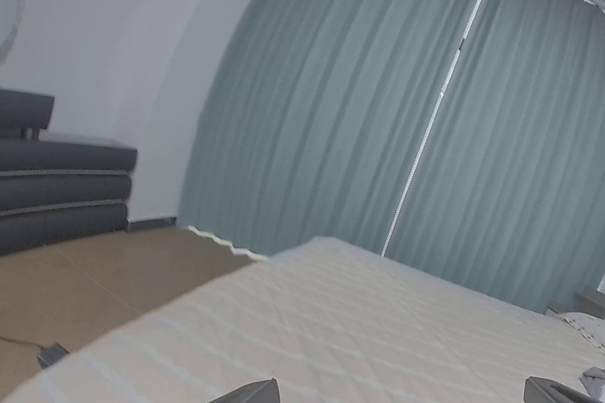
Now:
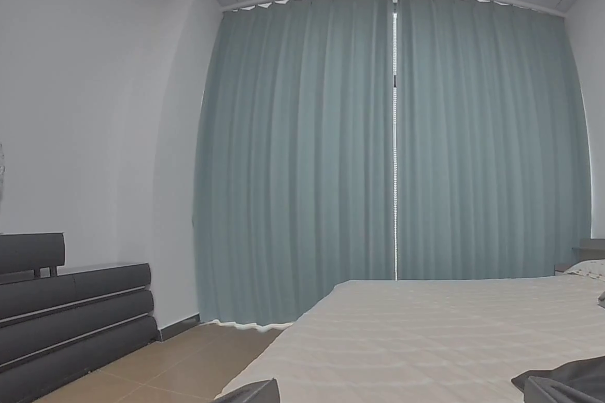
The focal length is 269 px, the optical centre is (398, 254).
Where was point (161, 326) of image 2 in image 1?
[132, 218]
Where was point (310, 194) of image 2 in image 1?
[326, 131]
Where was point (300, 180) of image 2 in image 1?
[321, 112]
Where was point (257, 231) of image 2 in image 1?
[259, 151]
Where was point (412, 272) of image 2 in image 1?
[402, 252]
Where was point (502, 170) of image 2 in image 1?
[538, 183]
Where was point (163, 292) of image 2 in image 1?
[144, 184]
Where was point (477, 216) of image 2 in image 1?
[492, 220]
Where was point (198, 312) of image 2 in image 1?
[176, 215]
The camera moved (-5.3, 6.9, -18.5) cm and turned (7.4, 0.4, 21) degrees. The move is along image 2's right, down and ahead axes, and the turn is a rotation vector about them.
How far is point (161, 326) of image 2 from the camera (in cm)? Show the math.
Match in image 1: (132, 218)
Lens distortion: too large to triangulate
Depth ≈ 145.6 cm
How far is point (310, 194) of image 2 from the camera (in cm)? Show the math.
Match in image 1: (326, 131)
Lens distortion: too large to triangulate
Depth ≈ 187.2 cm
